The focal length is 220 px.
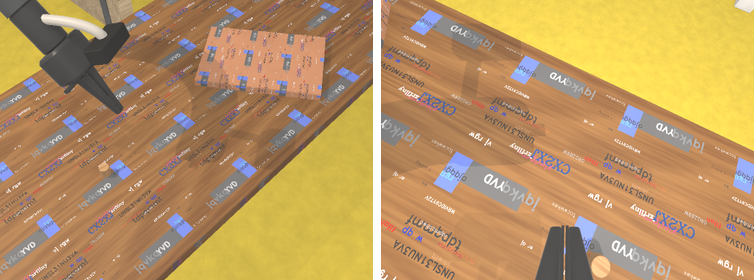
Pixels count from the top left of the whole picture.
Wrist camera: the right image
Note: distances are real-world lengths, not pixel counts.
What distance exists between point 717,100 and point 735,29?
0.71m

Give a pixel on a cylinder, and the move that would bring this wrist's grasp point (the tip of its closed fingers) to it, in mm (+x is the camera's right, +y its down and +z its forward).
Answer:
(599, 265), offset (31, 72, 98)

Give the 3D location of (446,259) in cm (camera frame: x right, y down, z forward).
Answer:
(-11.8, 11.6, 21.2)

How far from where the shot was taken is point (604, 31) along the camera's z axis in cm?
153.1

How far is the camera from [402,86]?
26.8 cm

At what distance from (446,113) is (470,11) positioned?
1567 millimetres

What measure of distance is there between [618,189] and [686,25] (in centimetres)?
184.7

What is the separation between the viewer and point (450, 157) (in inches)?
9.65

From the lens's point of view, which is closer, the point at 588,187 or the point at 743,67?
the point at 588,187

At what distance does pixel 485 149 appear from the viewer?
9.92 inches

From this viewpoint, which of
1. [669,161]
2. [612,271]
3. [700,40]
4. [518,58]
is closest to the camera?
[612,271]

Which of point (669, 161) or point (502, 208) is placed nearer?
point (502, 208)

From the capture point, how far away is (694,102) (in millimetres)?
1406

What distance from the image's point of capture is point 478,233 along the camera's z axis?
22.3 cm

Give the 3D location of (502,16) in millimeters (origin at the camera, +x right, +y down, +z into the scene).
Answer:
(-444, -846, 1491)

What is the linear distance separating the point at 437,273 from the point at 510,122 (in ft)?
0.55

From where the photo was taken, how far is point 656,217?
0.24 metres

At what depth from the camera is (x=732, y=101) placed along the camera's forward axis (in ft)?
4.72
